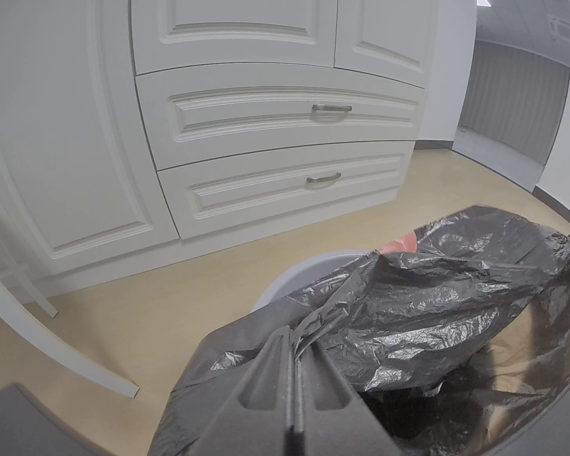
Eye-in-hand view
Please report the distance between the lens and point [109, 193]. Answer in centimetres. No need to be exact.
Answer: about 33 centimetres
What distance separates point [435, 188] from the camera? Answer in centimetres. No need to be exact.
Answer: about 90 centimetres
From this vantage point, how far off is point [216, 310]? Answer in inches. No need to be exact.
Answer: about 16 inches
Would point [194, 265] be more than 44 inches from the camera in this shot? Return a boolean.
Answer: false
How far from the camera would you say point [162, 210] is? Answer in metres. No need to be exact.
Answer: about 0.41 metres
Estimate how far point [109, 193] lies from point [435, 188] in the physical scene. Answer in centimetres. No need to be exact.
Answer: about 130 centimetres
